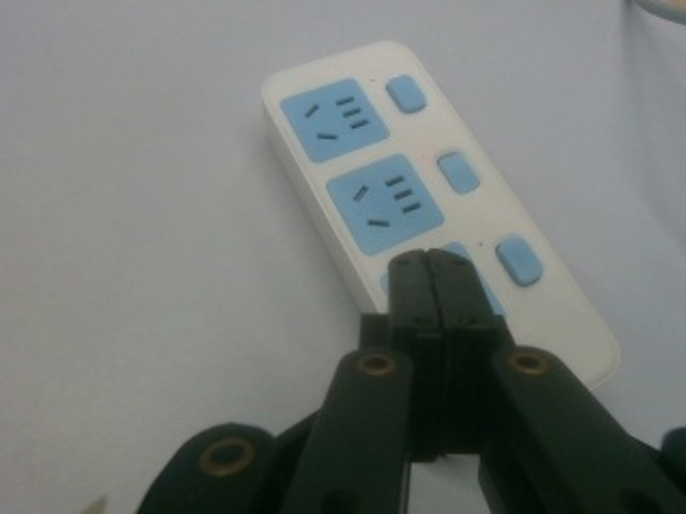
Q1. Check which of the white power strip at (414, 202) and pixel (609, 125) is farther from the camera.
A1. pixel (609, 125)

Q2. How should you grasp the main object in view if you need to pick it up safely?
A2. Grip across its narrow sides, avoiding the sockets and buttons.

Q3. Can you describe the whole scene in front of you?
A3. A white power strip with blue socket panels and blue buttons lies at an angle on a plain, pale surface. My dark gripper reaches in from the bottom of the view and hides part of the strip. A bit of a greyish curved object shows in the top right corner.

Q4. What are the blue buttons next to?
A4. The blue socket panels.

